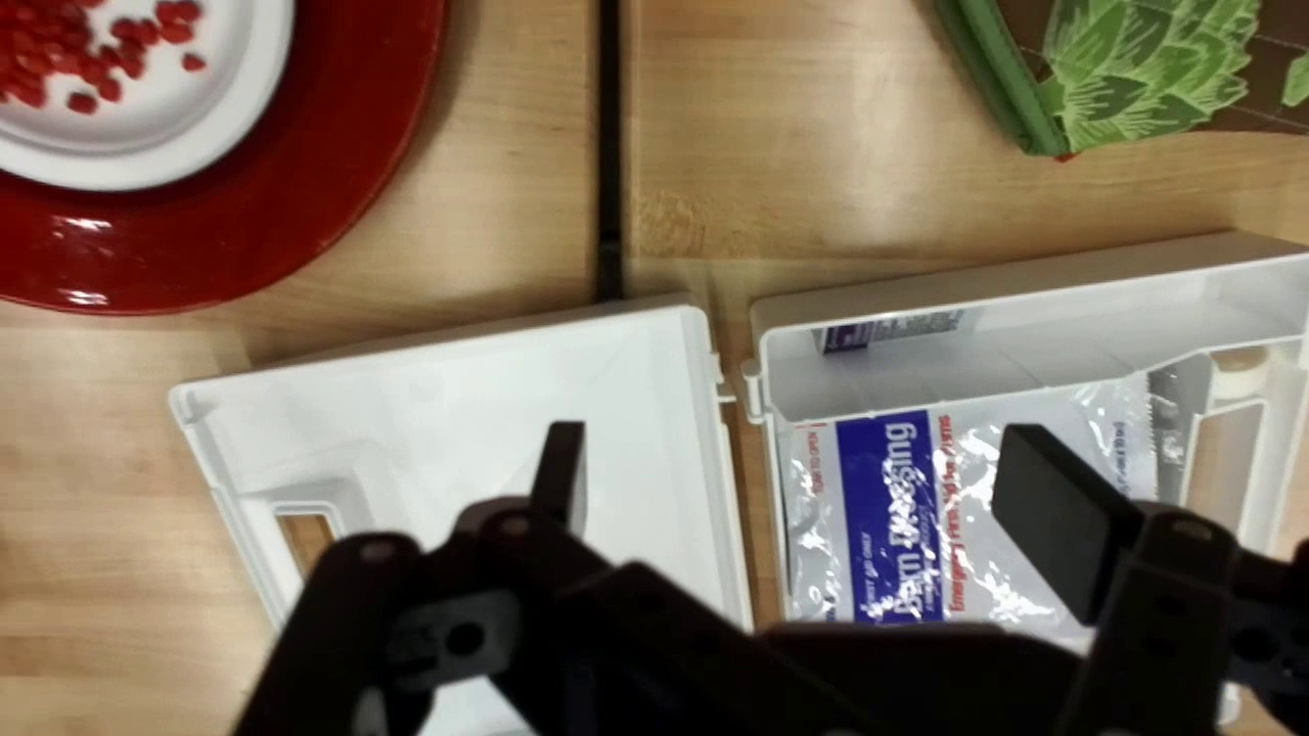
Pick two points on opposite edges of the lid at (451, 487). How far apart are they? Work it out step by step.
True size ≈ 21.4 cm
Endpoints: (220, 510), (729, 460)
Apparent size = √((729 − 220)² + (510 − 460)²) = 511 px
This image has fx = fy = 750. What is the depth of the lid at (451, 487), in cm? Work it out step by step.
Distance from the camera = focal length × true size ÷ apparent size = 750 × 21.4 ÷ 511 = 31.4 cm
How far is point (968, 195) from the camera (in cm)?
29.1
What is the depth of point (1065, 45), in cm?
24.5
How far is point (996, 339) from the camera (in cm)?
29.6
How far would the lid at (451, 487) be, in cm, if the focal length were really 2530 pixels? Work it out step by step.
Distance from the camera = focal length × true size ÷ apparent size = 2530 × 21.4 ÷ 511 = 106.0 cm
